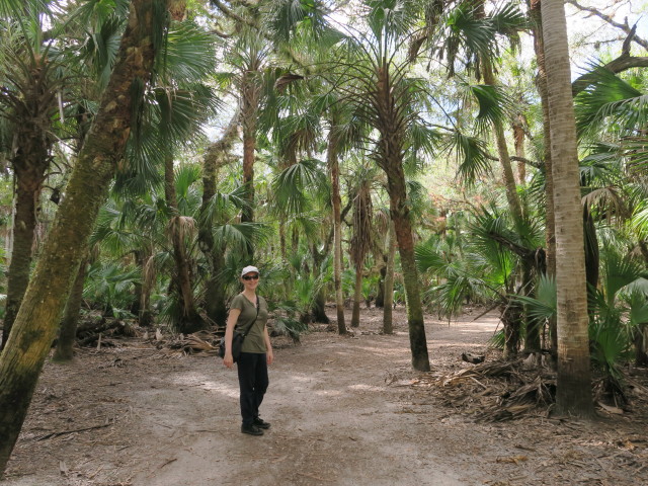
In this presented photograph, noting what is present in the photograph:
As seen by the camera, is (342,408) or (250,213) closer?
(342,408)

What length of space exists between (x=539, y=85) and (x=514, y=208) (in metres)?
2.13

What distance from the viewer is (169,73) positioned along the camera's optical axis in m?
6.10

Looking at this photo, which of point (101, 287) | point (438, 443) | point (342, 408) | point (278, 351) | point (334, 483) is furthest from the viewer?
point (101, 287)

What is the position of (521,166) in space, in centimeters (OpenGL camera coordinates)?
(703, 271, -1609)

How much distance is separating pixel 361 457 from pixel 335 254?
30.3 ft

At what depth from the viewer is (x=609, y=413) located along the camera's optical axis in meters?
4.84

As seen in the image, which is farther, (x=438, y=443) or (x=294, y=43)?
(x=294, y=43)

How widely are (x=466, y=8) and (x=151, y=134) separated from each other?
17.0 ft

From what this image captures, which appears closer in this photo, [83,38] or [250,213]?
[83,38]

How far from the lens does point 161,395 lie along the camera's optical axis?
6473 mm

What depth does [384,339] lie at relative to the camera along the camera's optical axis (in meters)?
12.9

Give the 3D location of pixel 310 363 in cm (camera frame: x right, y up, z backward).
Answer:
(-27, -241, -902)

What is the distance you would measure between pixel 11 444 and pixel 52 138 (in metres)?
4.37

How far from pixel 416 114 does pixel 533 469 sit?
5826mm

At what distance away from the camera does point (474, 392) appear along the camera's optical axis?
589 centimetres

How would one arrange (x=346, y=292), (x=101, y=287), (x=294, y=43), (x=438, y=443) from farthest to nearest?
(x=346, y=292) → (x=101, y=287) → (x=294, y=43) → (x=438, y=443)

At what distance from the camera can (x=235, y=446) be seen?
4.34 meters

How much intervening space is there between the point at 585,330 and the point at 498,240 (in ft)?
9.74

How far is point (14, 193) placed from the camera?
6230 millimetres

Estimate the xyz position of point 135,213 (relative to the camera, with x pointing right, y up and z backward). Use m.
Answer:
(-4.09, 0.65, -9.81)

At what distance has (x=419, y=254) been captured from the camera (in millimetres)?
8289

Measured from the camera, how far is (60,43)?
7250 millimetres
